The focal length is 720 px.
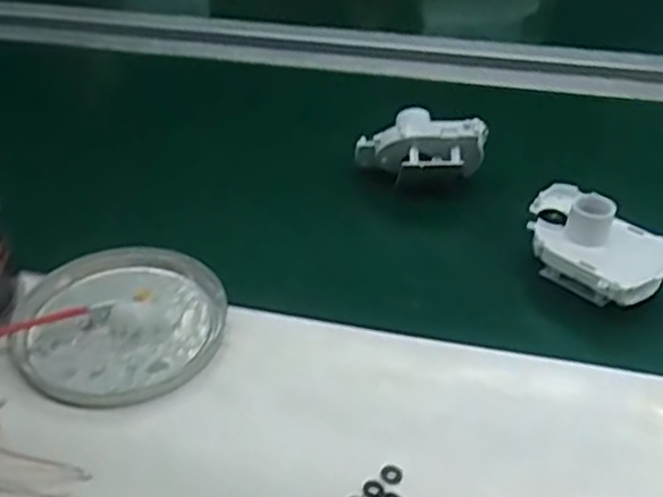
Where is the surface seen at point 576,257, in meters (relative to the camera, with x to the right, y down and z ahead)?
(0.158, 0.006, 0.477)

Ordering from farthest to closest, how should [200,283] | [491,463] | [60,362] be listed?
[200,283], [60,362], [491,463]

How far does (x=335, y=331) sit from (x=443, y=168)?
18.7 centimetres

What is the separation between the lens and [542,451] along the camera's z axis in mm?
389

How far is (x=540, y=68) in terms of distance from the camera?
829 mm

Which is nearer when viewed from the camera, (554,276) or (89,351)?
(89,351)

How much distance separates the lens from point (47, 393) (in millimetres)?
406

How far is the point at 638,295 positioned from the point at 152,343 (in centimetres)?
30.5

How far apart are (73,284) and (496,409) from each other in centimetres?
28.3

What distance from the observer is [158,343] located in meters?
0.438

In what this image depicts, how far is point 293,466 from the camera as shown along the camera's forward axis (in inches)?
14.57

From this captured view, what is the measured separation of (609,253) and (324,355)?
0.197 m

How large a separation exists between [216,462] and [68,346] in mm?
132

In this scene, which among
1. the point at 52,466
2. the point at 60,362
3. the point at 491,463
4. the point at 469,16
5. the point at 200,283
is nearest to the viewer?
the point at 52,466

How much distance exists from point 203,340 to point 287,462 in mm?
105

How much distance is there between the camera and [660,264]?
46.8 cm

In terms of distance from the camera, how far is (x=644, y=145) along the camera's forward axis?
2.752 feet

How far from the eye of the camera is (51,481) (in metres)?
0.342

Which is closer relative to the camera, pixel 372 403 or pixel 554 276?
pixel 372 403

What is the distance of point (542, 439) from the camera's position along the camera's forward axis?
0.395 metres

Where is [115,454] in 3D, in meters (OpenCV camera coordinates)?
(-0.114, 0.108, 0.373)

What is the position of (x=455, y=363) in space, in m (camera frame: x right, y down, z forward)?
(0.075, 0.070, 0.442)

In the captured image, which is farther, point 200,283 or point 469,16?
point 469,16
